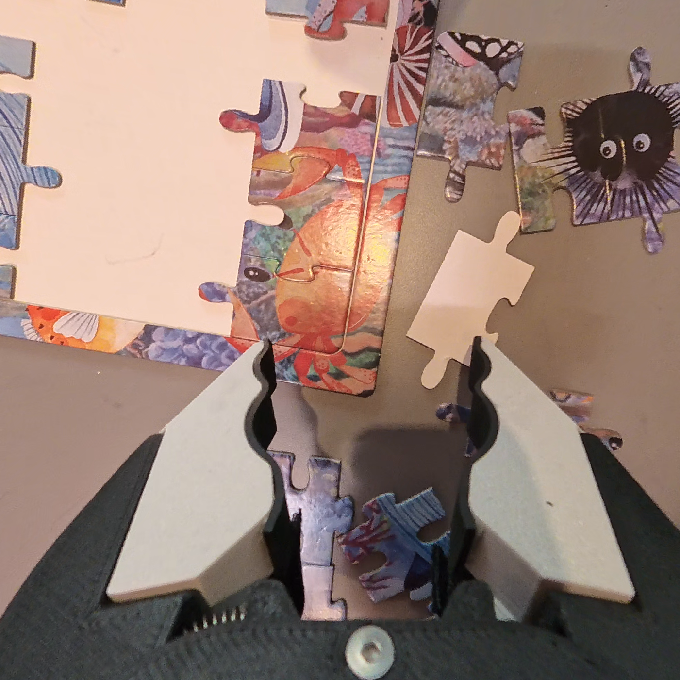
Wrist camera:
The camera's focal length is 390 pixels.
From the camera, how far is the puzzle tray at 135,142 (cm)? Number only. 17.6
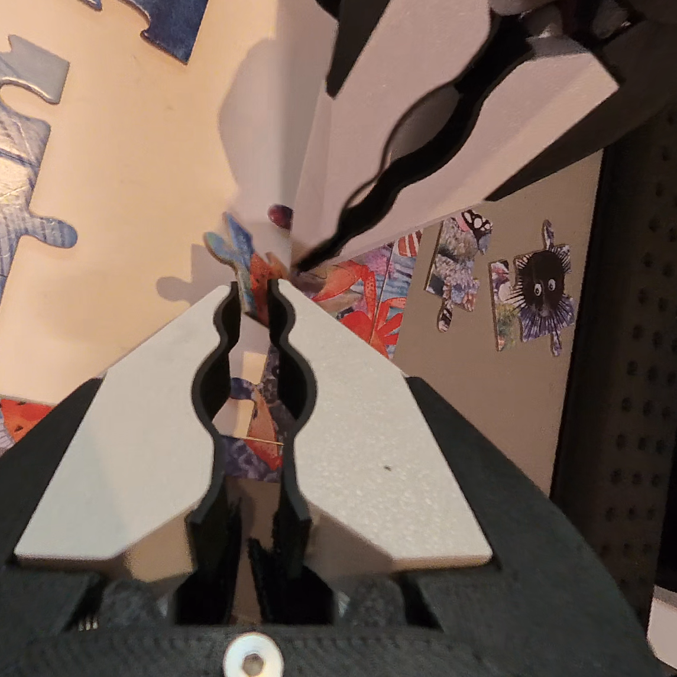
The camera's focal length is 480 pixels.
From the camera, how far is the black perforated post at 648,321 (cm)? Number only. 32.1
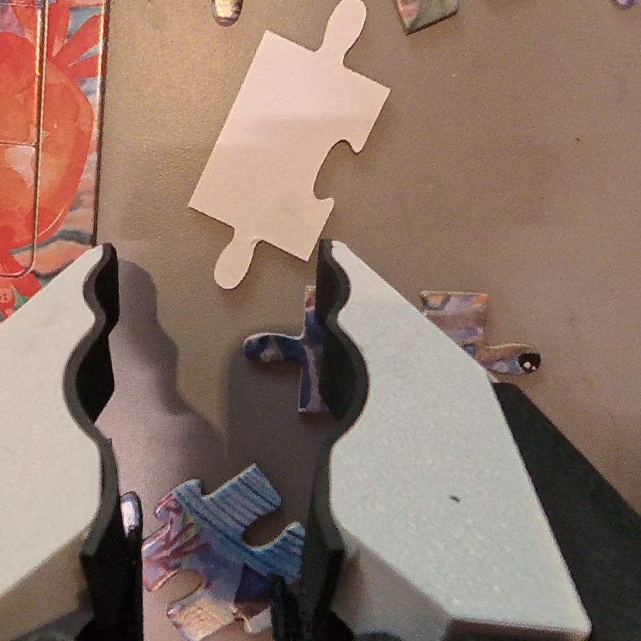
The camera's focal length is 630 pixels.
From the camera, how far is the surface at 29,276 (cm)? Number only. 15.5
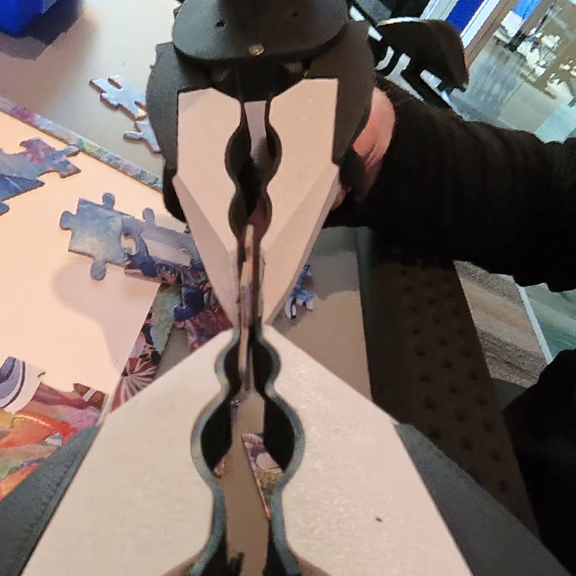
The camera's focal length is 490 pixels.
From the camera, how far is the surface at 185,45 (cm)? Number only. 22.1
